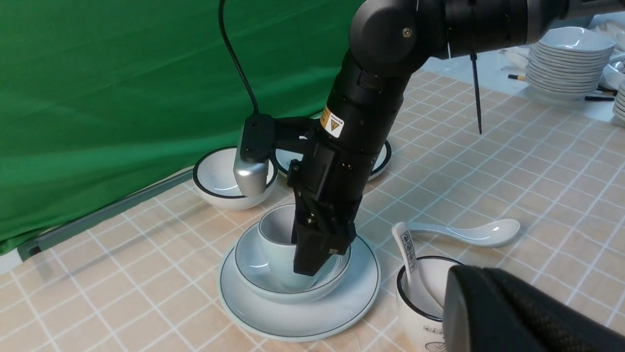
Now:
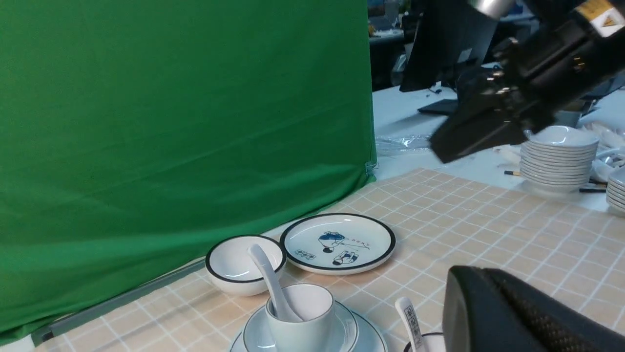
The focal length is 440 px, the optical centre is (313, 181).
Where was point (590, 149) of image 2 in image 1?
[603, 54]
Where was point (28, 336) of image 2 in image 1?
[15, 250]
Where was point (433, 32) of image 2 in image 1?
out of view
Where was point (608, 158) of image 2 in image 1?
[619, 63]
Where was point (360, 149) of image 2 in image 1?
hidden
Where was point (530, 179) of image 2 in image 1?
[535, 85]
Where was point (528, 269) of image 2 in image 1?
[526, 182]
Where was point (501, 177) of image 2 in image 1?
[505, 82]
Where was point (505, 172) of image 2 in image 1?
[509, 76]
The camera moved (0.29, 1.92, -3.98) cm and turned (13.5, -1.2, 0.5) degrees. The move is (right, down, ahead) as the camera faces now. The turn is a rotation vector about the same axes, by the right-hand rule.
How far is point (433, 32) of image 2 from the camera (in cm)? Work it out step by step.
Same point in image 1: out of view, so can't triangulate
Depth by eye ≈ 130.6 cm
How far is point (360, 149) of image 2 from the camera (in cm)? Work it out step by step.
Same point in image 1: hidden, so can't triangulate
Depth by eye ≈ 95.2 cm
